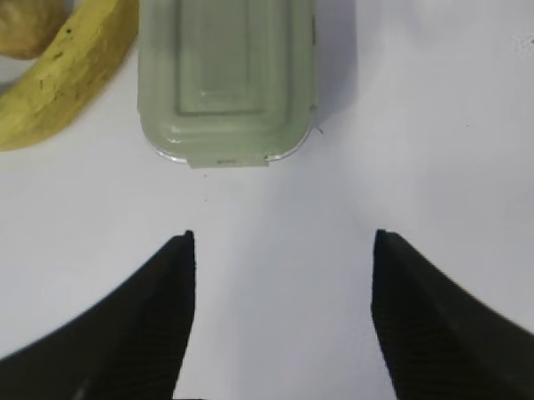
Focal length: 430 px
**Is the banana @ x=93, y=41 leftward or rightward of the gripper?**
left

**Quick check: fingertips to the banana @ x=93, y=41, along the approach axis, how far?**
about 0.198 meters

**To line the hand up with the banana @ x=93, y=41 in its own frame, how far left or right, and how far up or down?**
left: 0.118 meters, then up: 0.032 meters

